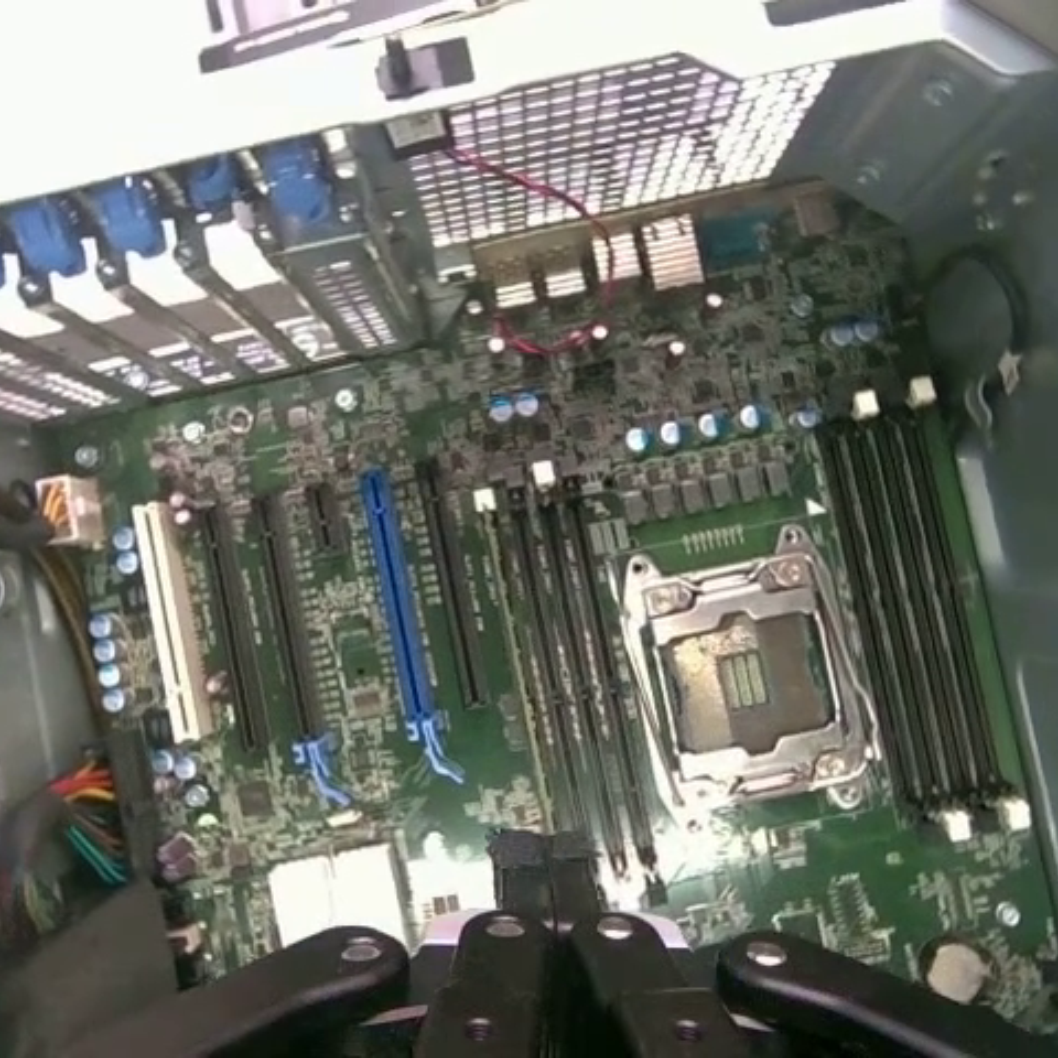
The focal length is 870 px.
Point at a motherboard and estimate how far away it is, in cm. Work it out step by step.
Location: (629, 589)
Edge pixels: (119, 782), (984, 597)
Size in the image = √((984 − 119)² + (782 − 597)²) = 885 px
Actual size ≈ 31.5 cm
Distance = focal length × actual size / size in the image = 870 × 31.5 / 885 = 31.0 cm
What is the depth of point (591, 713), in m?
0.312
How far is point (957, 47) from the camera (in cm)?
18.4
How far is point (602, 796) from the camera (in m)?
0.309
